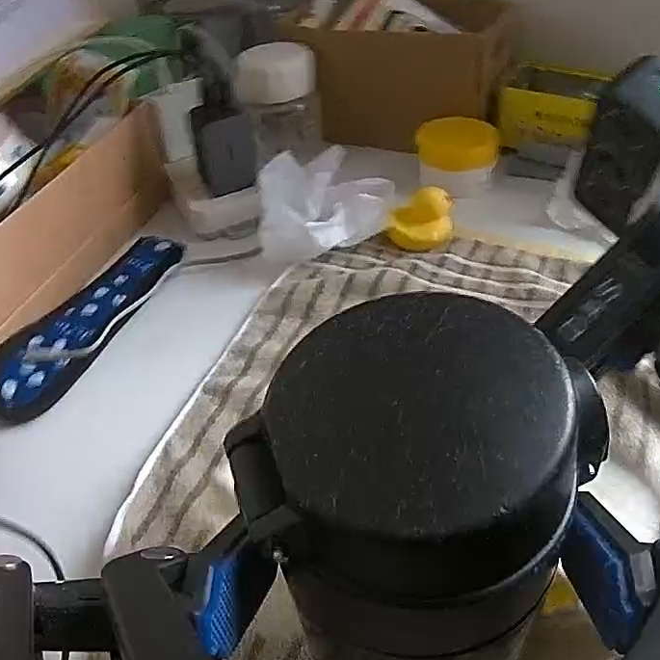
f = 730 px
For someone behind the camera facing the same way, is the yellow-lidded jar on their left-hand side?
=> no
To drag the yellow-lidded jar toward the centre of the photo, which way should it be pulled, right or left?
=> left
A point one quarter of the way from the yellow duck toward the blue patterned strip lies on which side of the yellow duck, left or right?
=> left
